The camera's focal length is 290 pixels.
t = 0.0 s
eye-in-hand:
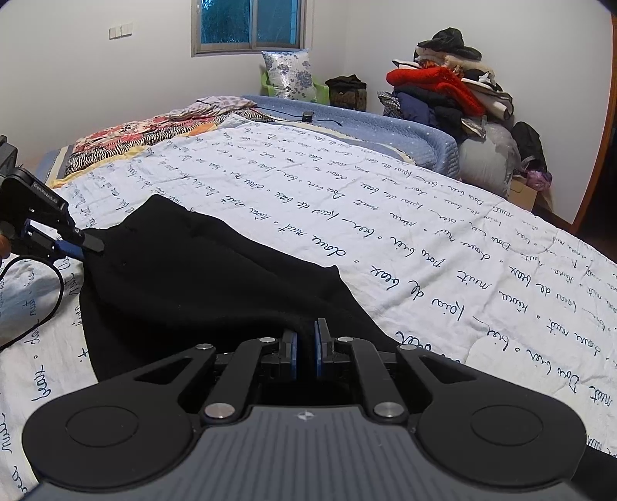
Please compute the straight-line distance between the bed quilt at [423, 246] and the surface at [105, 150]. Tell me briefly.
I get 1.093 meters.
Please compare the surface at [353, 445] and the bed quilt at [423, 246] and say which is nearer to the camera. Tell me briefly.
The surface at [353, 445], I think.
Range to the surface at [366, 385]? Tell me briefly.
I'd estimate 0.066 meters.
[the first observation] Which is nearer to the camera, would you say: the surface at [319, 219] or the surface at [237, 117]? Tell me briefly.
Going with the surface at [319, 219].
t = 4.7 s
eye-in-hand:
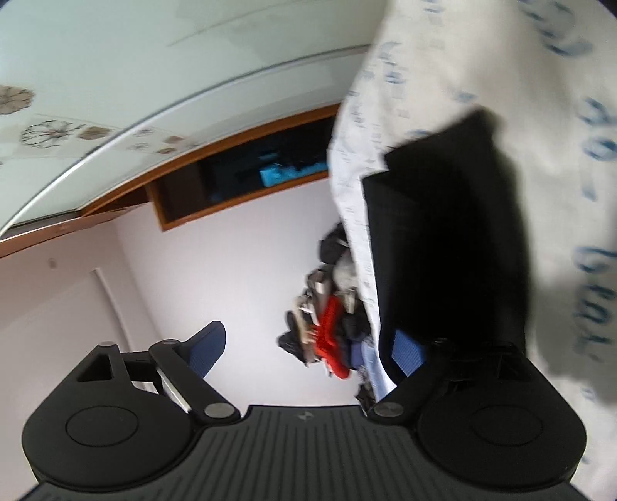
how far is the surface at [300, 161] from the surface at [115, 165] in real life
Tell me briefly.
Around 2.394 meters.
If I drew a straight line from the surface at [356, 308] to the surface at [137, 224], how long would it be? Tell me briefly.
The distance is about 2.345 meters.
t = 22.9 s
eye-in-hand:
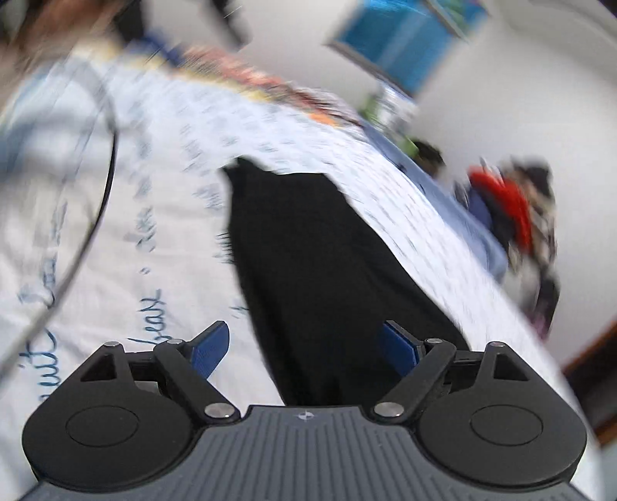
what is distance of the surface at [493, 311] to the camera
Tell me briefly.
About 0.477 meters.
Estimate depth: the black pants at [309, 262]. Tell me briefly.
Roughly 0.268 meters from the viewpoint.
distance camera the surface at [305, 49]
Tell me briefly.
Approximately 1.805 meters.
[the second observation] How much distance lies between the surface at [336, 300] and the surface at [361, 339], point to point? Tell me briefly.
It's about 0.412 meters.
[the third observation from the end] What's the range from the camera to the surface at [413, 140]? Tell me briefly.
Roughly 0.934 meters from the viewpoint.
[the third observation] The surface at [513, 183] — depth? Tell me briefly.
The camera is 1.744 meters from the surface at [513, 183].
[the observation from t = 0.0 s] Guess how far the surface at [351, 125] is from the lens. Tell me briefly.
The surface at [351, 125] sits about 1.129 meters away.
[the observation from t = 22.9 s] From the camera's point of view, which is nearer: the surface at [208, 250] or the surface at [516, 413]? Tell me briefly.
The surface at [516, 413] is in front.
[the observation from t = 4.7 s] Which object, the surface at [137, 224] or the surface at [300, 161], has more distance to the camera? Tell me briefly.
I'd go with the surface at [300, 161].
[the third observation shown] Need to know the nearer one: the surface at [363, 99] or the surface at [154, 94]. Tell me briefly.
The surface at [154, 94] is nearer.
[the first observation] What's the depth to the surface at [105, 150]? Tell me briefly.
Somewhere near 0.824 meters.
